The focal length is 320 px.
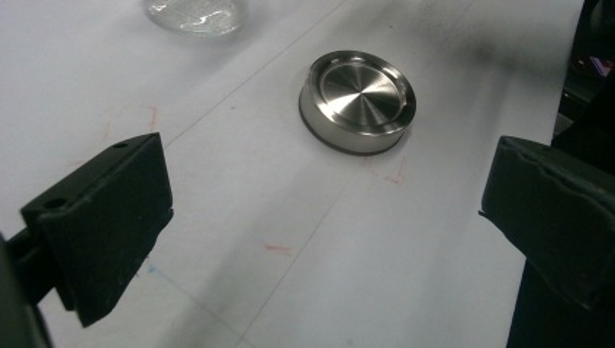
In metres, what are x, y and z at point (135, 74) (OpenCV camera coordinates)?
(-0.104, -0.060, 0.190)

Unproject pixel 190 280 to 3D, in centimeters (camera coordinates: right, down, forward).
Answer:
(-5.1, 4.7, 13.8)

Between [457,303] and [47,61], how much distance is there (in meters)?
0.266

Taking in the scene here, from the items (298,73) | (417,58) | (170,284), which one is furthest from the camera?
(417,58)

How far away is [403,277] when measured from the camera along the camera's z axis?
159 millimetres

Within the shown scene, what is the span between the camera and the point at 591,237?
0.061 metres

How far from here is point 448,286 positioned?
0.161 metres

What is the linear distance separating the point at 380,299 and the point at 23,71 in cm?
23.1

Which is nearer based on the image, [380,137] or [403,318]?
[403,318]

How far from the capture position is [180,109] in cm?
18.3

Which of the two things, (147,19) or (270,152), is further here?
(147,19)

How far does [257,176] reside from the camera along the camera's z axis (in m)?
0.171

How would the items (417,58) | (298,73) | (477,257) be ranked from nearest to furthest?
(477,257)
(298,73)
(417,58)

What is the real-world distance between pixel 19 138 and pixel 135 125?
53 millimetres

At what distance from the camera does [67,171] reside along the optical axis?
5.99 inches

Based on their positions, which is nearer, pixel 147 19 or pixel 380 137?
pixel 380 137

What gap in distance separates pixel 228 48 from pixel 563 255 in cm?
21.2

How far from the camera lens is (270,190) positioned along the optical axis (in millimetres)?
168

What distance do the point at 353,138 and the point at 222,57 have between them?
0.349ft

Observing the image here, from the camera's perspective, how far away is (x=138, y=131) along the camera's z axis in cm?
17.1

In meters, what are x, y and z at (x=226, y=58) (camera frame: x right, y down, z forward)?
(-0.053, -0.077, 0.211)

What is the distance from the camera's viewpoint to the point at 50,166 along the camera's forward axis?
15.2 centimetres
